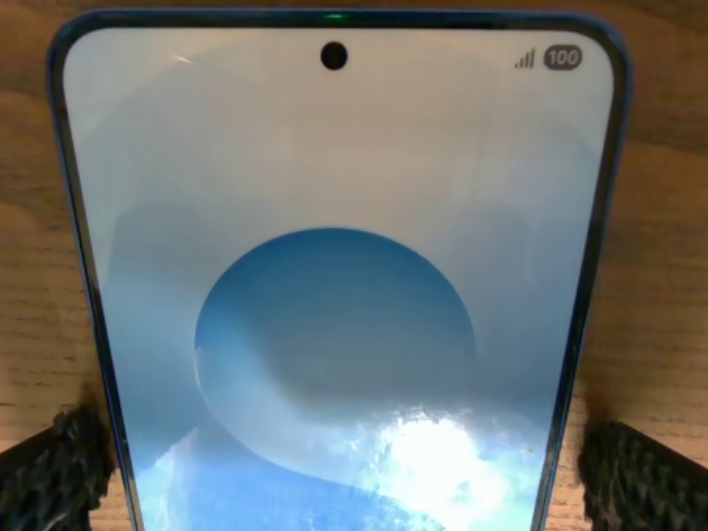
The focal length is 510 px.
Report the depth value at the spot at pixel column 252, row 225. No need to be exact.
Looking through the camera, the spot at pixel column 252, row 225 is about 7 cm away.
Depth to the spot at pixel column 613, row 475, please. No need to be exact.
From where the picture was taken, the spot at pixel column 613, row 475 is about 9 cm away.
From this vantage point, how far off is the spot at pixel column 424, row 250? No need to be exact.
The scene depth at the spot at pixel column 424, row 250 is 7 cm.
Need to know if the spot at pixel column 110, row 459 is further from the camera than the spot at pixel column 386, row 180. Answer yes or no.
yes
